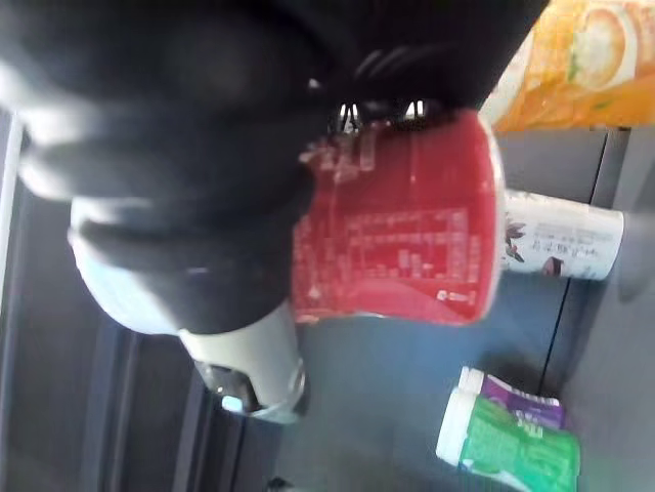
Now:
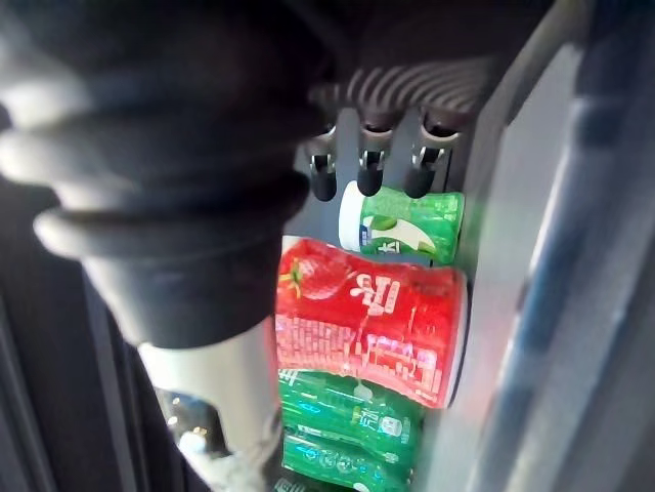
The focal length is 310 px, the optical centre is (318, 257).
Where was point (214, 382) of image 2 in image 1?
moved
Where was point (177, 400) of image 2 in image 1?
moved
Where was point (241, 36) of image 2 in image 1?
on the gripper
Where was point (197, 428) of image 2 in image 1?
moved
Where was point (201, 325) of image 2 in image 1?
on the gripper
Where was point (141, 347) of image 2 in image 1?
on the gripper
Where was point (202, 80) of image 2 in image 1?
on the gripper
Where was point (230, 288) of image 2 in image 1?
on the gripper
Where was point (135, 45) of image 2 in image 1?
on the gripper
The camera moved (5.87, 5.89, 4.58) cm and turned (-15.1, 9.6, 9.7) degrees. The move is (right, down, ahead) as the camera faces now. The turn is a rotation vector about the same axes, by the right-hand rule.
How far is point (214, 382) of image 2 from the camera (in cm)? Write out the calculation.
Match in image 1: it moved, so can't triangulate
Estimated depth ≈ 6.9 cm
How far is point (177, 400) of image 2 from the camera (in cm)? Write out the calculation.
Match in image 1: it moved, so can't triangulate
Estimated depth ≈ 7.0 cm
